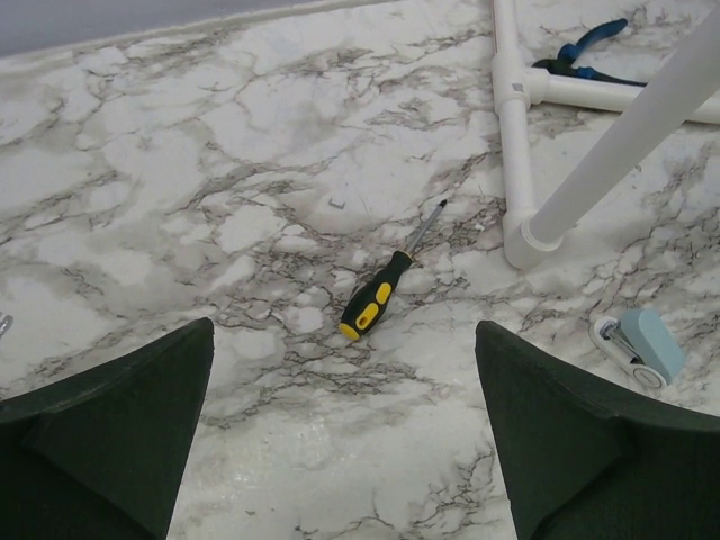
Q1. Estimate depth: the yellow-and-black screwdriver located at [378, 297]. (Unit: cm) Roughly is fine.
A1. 34 cm

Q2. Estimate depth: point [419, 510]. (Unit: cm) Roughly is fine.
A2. 30 cm

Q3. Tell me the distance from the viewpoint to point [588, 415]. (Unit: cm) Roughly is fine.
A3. 8 cm

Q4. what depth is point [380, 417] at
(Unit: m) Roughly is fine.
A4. 0.32 m

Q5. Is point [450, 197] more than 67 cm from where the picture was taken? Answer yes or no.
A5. No

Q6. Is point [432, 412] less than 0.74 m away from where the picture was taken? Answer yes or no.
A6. Yes

